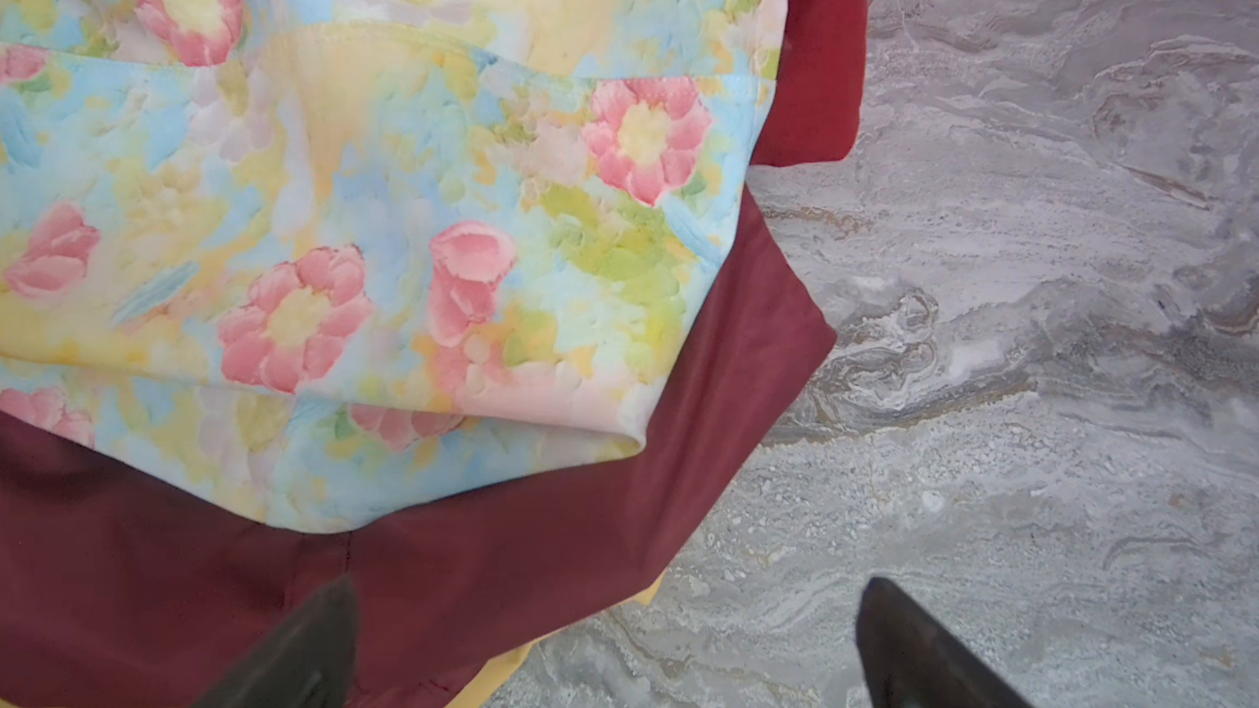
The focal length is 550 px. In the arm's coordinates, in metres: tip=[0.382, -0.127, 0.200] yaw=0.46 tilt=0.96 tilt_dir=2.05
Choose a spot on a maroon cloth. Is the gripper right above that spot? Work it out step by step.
Maroon cloth: pixel (129, 587)
Spot straight below the gripper: (609, 612)
Gap right in the picture ≈ -0.169 m
Gap up in the picture ≈ 0.008 m
Picture right, in the arm's axes = (cos(yaw), sin(yaw)) = (cos(0.46), sin(0.46)) = (0.896, 0.444)
Picture up, in the arm's axes = (-sin(yaw), cos(yaw)) = (-0.444, 0.896)
Move = gap right × picture right + gap up × picture up = -0.169 × (0.896, 0.444) + 0.008 × (-0.444, 0.896) = (-0.155, -0.068) m
Target = tip + move = (0.382, -0.127) + (-0.155, -0.068) = (0.227, -0.195) m
Distance to move = √((-0.155)² + (-0.068)²) = 0.169 m
Lined up (within 0.02 m)? 0.169 ≥ 0.02, so no
